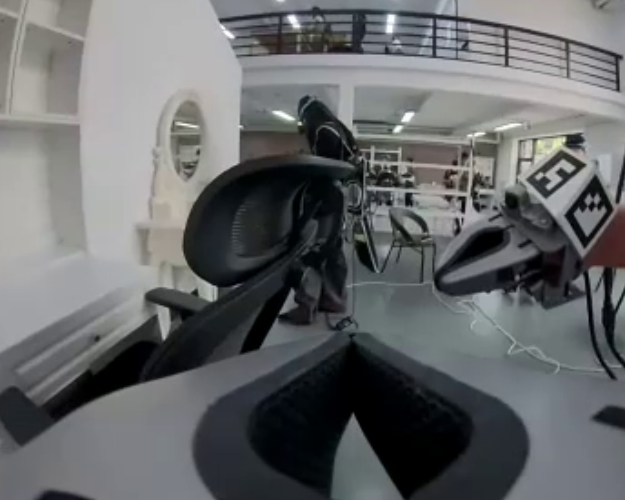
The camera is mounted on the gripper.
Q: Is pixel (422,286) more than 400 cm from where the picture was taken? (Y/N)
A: N
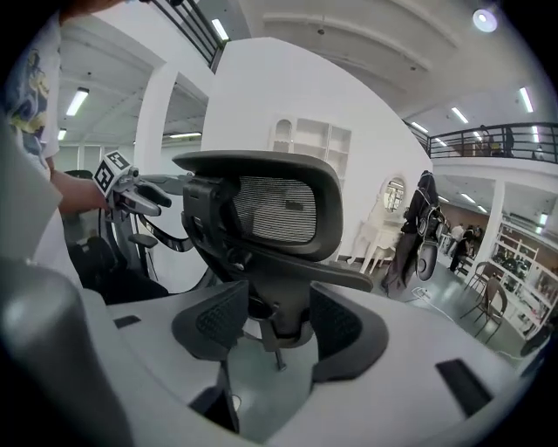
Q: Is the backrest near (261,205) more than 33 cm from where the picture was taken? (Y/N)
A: N
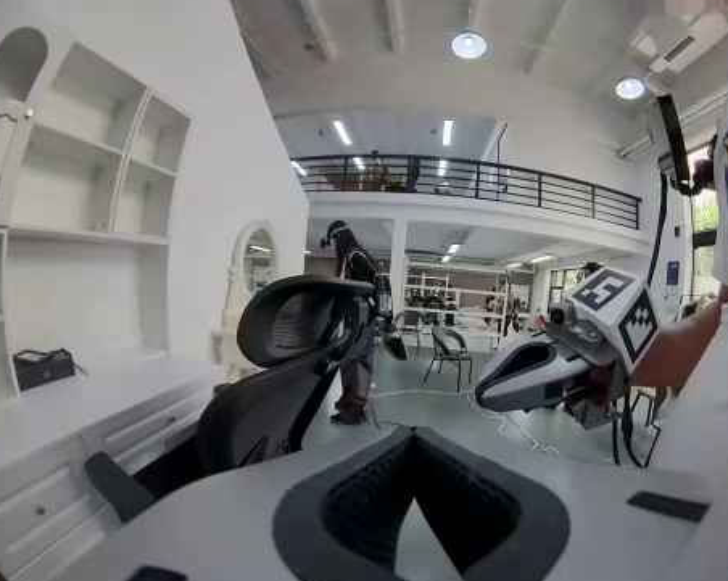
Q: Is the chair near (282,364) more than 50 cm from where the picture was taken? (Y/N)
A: N
